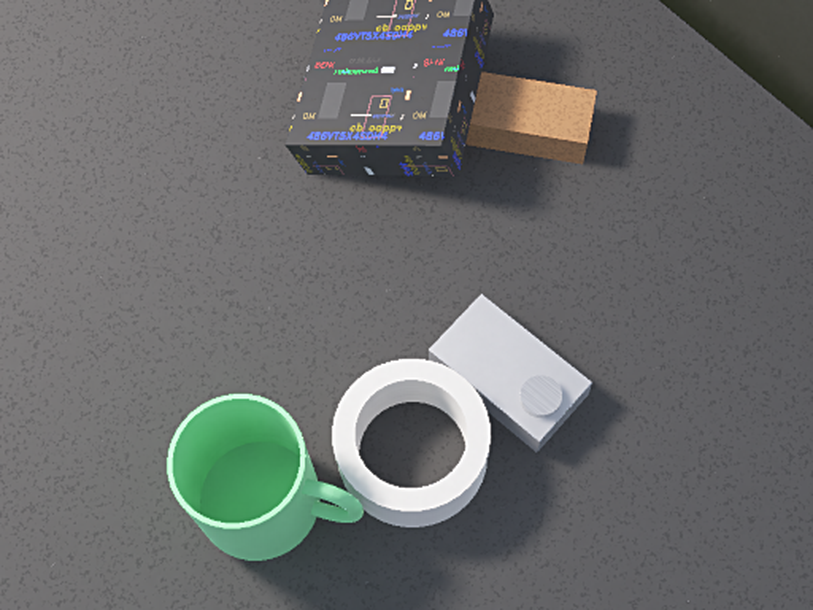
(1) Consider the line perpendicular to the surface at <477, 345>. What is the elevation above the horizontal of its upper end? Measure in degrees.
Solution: 90 deg
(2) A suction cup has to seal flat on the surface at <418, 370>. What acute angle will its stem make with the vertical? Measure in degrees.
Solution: 1 deg
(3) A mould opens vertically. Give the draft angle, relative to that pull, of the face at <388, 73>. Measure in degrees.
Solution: 72 deg
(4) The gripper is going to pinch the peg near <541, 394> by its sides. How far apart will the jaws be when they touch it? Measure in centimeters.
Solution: 3 centimeters
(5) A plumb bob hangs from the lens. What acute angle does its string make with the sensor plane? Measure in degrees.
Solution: 67 deg
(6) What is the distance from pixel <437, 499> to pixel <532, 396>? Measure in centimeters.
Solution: 10 centimeters
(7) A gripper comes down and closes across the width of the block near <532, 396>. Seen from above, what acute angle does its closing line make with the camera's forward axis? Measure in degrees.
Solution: 42 deg
